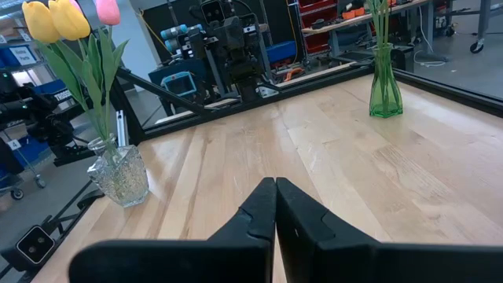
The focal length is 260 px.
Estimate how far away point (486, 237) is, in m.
0.232
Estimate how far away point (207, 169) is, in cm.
49.7
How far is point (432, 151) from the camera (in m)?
0.355
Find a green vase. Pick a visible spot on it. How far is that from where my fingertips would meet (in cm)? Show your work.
Where the fingertips would meet: at (277, 186), depth ≈ 10.9 cm
Green vase: at (387, 107), depth ≈ 46.9 cm
Forward = object depth − fingertip depth = 46.9 − 10.9 = 36.0 cm
Right of the fingertips ≈ 23.8 cm
Down from the fingertips ≈ -8.5 cm
Straight-line distance = √(forward² + right² + down²) = √(36.0² + 23.8² + (-8.5)²) = 44.0 cm
